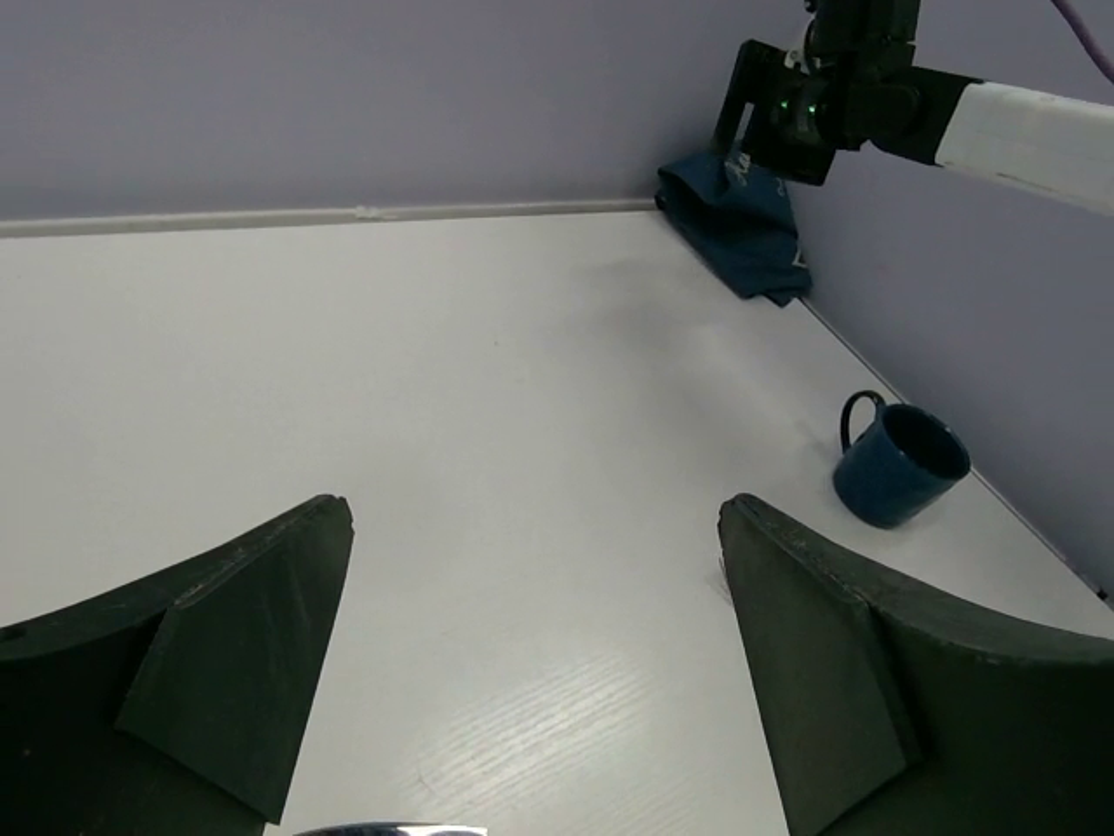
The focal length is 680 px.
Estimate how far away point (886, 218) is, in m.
0.829
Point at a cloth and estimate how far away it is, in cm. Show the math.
Pixel: (728, 208)
Edge pixels: (687, 157), (805, 292)
Span in pixels = √((805 − 687)² + (292 − 157)²) = 179 px
Real span ≈ 23.3 cm
Distance from the camera = focal length × real span / span in pixels = 680 × 23.3 / 179 = 88.5 cm
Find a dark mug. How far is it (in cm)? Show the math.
Pixel: (907, 460)
Edge pixels: (838, 494), (932, 416)
Span in pixels = √((932 − 838)² + (494 − 416)²) = 122 px
Real span ≈ 11.2 cm
Distance from the camera = focal length × real span / span in pixels = 680 × 11.2 / 122 = 62.4 cm
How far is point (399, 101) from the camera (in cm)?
65.5
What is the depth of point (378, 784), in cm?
36.7
